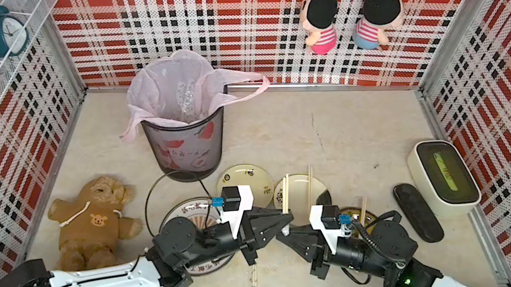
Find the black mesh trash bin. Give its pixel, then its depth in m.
(193, 151), 0.896 m
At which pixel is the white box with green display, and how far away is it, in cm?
(437, 169), 96.0 cm
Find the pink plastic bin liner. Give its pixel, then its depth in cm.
(175, 88), 97.7 cm
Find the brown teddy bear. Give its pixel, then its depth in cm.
(94, 221), 85.2 cm
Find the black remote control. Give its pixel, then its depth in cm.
(421, 215), 91.5 cm
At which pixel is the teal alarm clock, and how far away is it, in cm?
(0, 34), 72.4 cm
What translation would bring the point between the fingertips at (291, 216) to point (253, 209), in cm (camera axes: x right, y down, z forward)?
-6.9, -1.3, -0.4
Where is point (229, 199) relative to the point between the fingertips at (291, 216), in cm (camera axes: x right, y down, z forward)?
-10.8, -4.7, -8.2
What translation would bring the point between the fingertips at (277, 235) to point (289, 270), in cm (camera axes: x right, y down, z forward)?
4.5, 13.2, 16.0
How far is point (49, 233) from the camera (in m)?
0.914
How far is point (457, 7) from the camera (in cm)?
104.2
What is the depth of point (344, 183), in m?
1.014
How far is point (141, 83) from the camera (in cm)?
88.9
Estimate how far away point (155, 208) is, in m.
0.967
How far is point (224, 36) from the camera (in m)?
1.143
